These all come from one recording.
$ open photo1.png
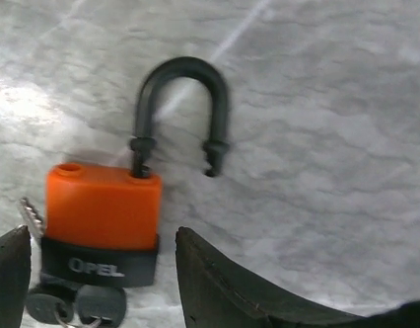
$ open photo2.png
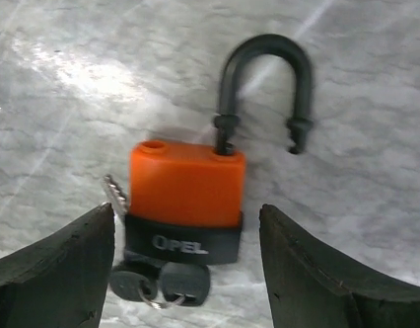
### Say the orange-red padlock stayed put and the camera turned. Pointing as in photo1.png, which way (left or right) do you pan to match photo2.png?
Left

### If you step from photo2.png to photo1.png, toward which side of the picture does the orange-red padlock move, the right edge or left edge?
Left edge

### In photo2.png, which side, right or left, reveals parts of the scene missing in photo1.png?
Left

